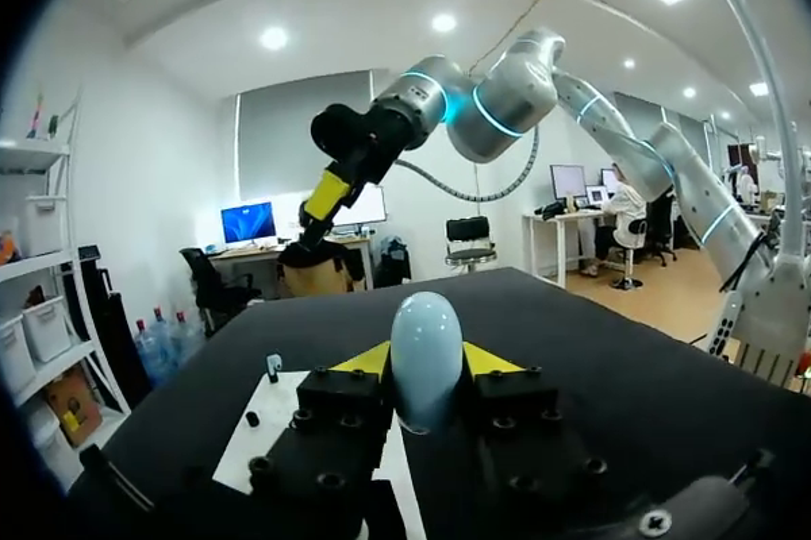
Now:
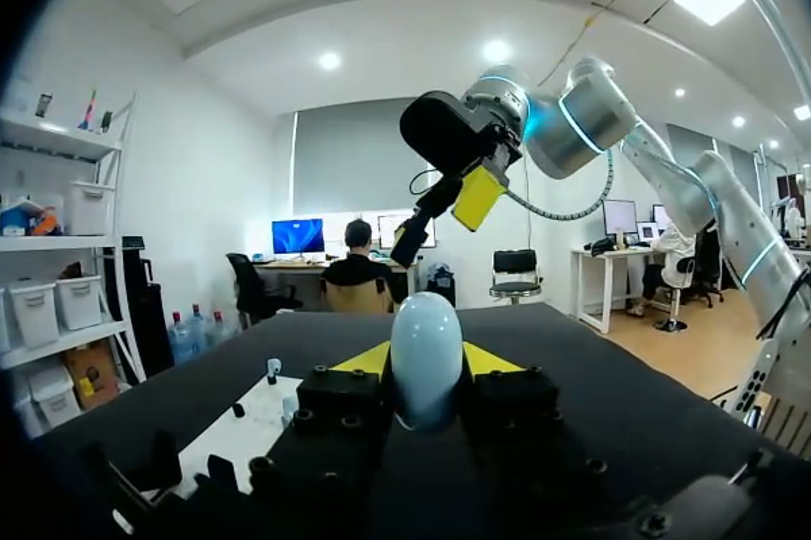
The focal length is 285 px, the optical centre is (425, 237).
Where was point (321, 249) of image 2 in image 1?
[272, 233]
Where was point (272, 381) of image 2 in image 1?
[273, 379]
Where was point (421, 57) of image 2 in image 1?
[367, 31]
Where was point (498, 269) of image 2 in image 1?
[451, 238]
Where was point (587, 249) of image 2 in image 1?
[538, 213]
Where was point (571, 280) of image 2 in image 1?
[523, 244]
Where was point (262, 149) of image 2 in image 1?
[207, 135]
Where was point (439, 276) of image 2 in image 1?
[393, 248]
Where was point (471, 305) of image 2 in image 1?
[427, 276]
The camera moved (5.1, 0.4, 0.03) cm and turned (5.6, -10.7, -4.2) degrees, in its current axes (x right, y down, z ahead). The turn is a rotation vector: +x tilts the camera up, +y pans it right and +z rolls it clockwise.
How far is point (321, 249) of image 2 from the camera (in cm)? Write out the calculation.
Same point in image 1: (272, 233)
Lens distortion: too large to triangulate
Estimated depth ≈ 273.3 cm
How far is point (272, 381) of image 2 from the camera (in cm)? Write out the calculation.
Same point in image 1: (273, 379)
Lens distortion: too large to triangulate
Estimated depth ≈ 27.7 cm
